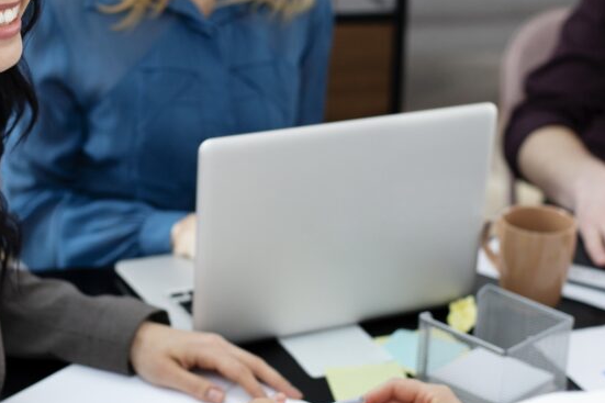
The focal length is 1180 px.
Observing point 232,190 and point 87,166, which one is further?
point 87,166

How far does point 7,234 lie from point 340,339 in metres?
0.42

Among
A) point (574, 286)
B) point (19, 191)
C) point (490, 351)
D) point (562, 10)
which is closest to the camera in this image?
point (490, 351)

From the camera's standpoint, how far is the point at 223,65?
2021 mm

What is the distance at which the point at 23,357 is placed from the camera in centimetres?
143

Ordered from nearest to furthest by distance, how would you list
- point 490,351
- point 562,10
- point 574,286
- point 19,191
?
1. point 490,351
2. point 574,286
3. point 19,191
4. point 562,10

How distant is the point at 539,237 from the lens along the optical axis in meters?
1.47

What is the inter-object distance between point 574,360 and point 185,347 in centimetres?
46

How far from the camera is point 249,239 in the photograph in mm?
1352

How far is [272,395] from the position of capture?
1.33 meters

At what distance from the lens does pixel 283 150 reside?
4.30 feet

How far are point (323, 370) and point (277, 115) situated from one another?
78 centimetres

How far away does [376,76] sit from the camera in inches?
123

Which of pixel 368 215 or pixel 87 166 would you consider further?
pixel 87 166

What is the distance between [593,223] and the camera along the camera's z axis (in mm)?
1712

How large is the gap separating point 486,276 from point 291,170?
419 millimetres

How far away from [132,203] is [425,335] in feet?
2.18

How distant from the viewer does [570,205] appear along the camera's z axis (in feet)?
6.14

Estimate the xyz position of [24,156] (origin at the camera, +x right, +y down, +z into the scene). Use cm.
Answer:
(-45, -7, 192)

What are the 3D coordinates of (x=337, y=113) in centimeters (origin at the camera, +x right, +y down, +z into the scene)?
(9, -24, 318)

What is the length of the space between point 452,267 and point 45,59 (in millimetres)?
787

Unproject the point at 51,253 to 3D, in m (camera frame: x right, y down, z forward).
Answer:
(-0.39, 0.08, 1.85)

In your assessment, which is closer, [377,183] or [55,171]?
[377,183]
